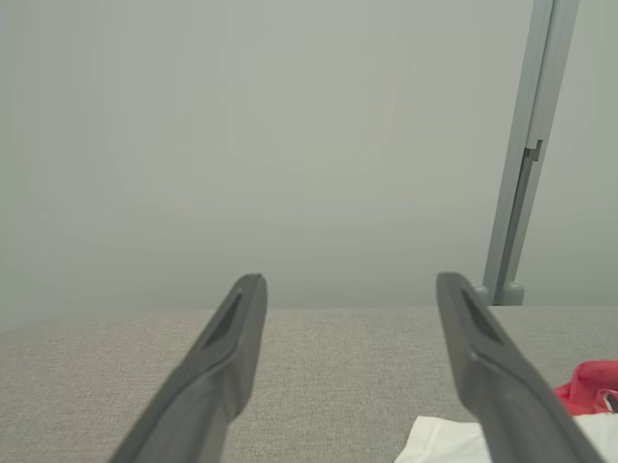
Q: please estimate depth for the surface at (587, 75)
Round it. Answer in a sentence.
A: The surface at (587, 75) sits 63 cm from the camera.
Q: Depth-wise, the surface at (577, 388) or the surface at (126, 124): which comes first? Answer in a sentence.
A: Of the surface at (126, 124) and the surface at (577, 388), the one nearer the lens is the surface at (577, 388).
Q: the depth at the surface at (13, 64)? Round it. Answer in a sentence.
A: From where the picture was taken, the surface at (13, 64) is about 64 cm away.
